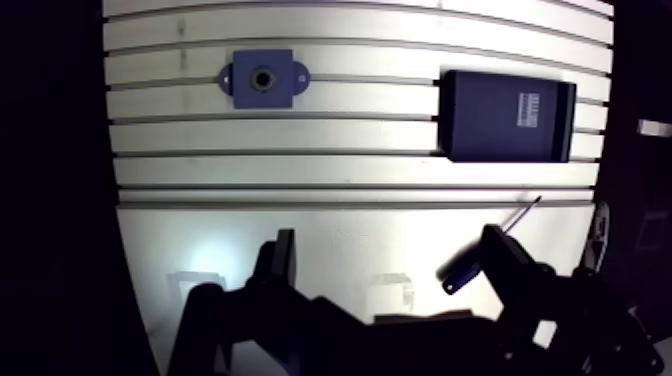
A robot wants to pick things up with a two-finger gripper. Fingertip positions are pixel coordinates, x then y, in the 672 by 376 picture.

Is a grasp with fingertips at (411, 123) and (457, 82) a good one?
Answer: No

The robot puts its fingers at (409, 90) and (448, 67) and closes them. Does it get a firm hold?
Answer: No

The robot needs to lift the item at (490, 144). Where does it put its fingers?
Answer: [[447, 165], [488, 120]]

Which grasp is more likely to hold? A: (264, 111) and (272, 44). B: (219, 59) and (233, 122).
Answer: A

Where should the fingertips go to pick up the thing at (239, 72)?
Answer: [[272, 43], [273, 111]]

